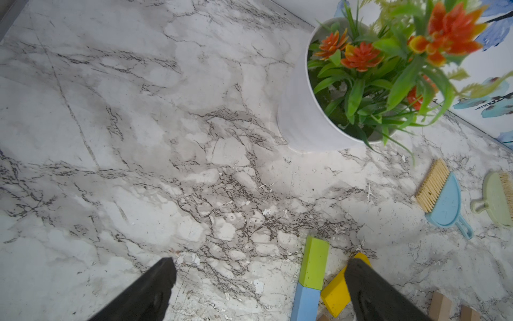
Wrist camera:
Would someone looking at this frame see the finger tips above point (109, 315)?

yes

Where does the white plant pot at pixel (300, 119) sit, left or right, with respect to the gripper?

right

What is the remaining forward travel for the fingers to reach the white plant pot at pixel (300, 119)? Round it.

0.14 m

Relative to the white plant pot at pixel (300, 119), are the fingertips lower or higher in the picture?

lower

